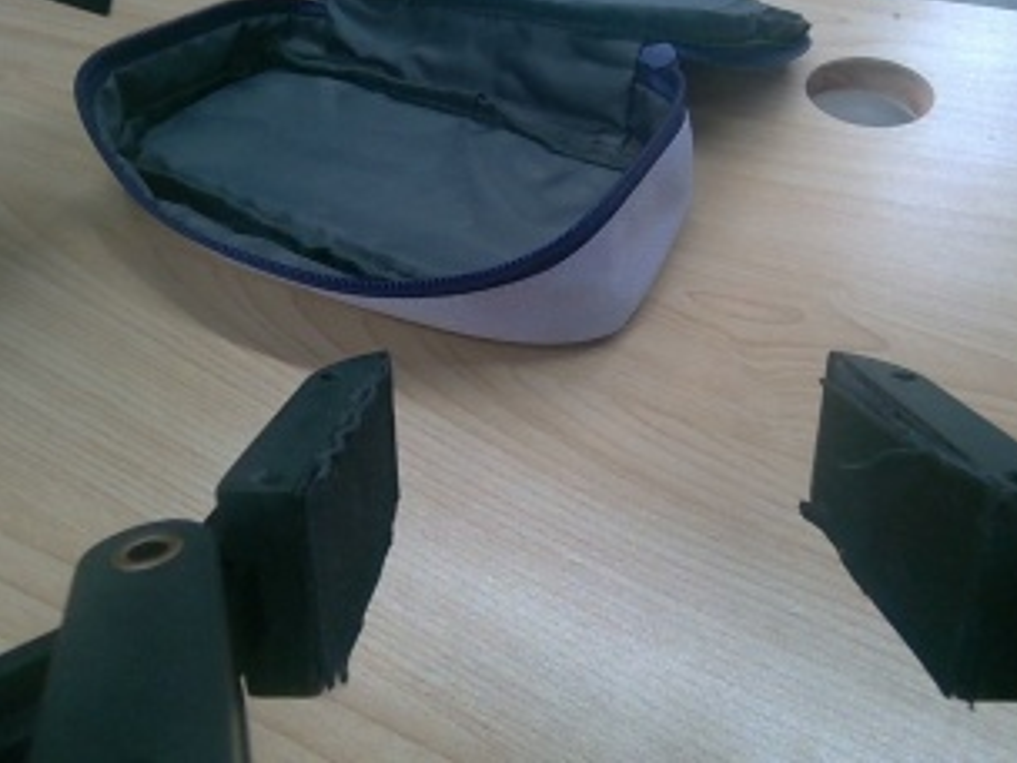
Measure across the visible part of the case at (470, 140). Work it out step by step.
Actual span ~ 21.7 cm
Edges: (78, 75), (692, 177)
Span in the image = sqrt((692 - 78)**2 + (177 - 75)**2) = 622 px
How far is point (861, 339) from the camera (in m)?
0.22
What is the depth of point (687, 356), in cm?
22.0
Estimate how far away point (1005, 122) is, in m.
0.28
